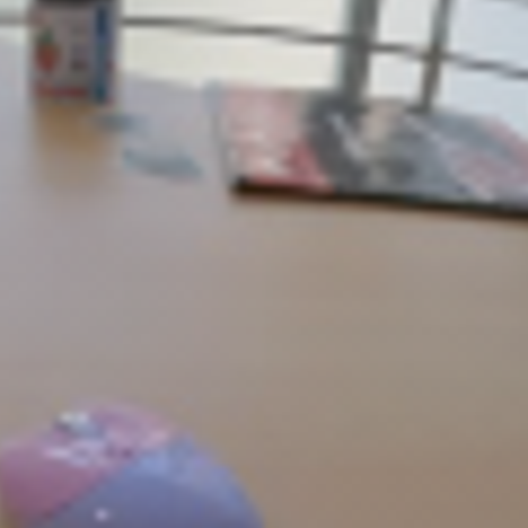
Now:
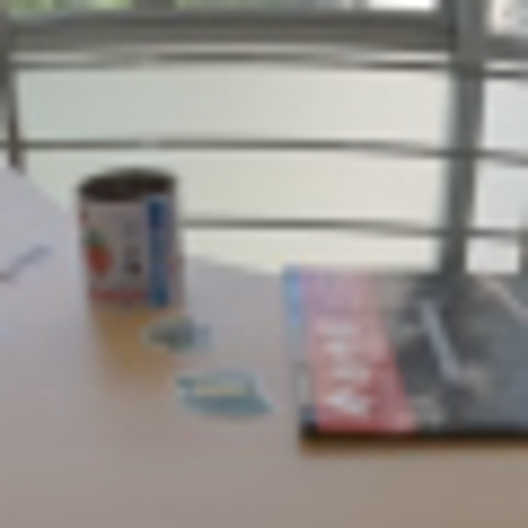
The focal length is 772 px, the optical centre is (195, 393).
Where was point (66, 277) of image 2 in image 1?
[9, 79]
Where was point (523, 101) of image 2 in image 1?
[420, 0]
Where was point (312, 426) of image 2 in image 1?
[242, 182]
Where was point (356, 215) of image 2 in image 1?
hidden
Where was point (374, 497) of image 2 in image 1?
[299, 233]
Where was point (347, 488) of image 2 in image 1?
[276, 226]
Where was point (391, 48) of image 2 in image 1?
out of view
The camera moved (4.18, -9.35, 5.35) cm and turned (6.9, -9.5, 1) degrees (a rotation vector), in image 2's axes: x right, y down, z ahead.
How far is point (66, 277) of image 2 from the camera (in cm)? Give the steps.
Same point in image 1: (9, 79)
Lens distortion: too large to triangulate
Depth by eye ≈ 60.2 cm
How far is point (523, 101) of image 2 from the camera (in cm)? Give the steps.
Same point in image 1: (420, 0)
Lens distortion: too large to triangulate
Depth by eye ≈ 164.1 cm
